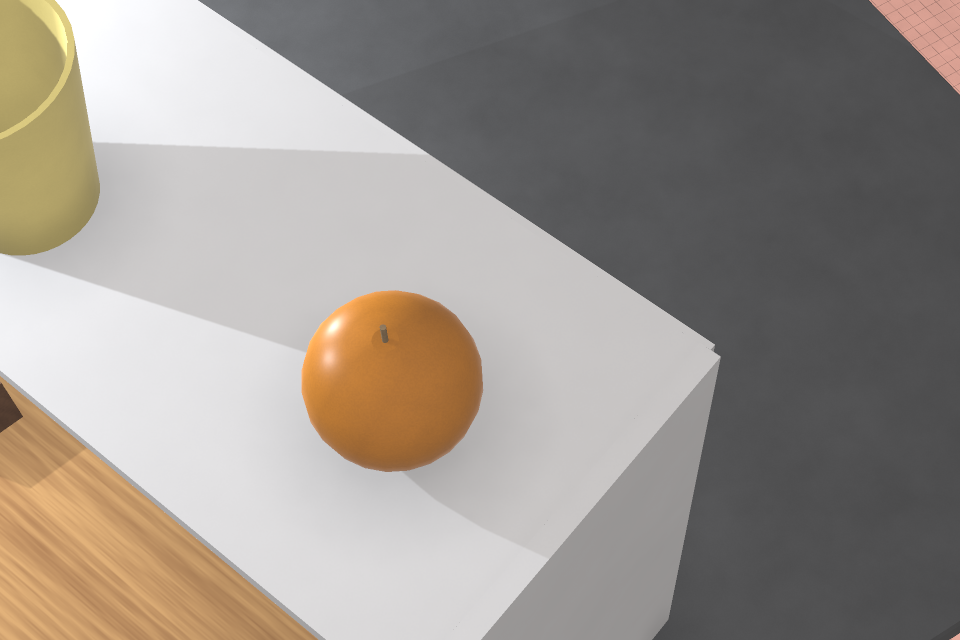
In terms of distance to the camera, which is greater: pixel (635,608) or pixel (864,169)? pixel (864,169)
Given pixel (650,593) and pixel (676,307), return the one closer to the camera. pixel (650,593)
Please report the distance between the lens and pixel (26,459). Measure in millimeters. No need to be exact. 849 millimetres
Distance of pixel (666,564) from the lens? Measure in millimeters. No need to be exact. 863 millimetres
